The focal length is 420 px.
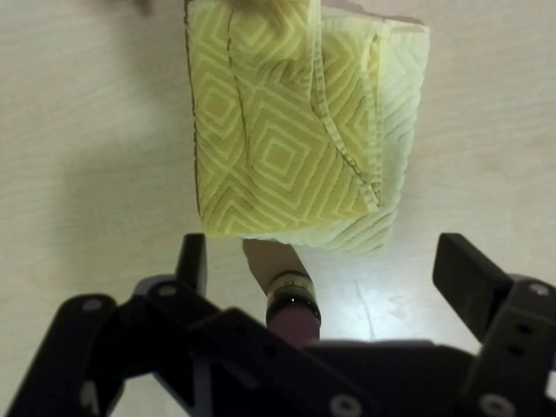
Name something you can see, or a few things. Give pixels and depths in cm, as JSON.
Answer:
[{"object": "towel", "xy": [282, 145], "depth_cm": 34.5}, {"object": "bottle", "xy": [295, 309], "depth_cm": 34.5}]

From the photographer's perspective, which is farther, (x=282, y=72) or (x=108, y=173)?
(x=108, y=173)

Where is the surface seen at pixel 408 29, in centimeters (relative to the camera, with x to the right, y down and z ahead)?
(10.8, -15.0, 36.6)

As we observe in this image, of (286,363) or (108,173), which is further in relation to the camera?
(108,173)

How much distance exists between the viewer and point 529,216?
41.2cm

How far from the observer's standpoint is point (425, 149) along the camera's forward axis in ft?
1.317

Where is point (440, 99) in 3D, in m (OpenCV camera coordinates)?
(0.144, -0.097, 0.393)

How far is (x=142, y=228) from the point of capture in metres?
0.416

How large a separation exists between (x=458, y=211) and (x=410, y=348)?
0.344 meters

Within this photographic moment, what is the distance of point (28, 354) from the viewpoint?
0.441 m

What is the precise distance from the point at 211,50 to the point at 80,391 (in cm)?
32.7

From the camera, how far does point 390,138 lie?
0.378 meters

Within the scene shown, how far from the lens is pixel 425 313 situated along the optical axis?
43.1 cm

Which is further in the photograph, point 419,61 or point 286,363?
point 419,61

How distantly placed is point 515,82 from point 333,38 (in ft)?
0.557

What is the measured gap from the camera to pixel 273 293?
382mm

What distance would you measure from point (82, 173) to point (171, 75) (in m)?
0.130

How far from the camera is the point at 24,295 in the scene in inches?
16.85
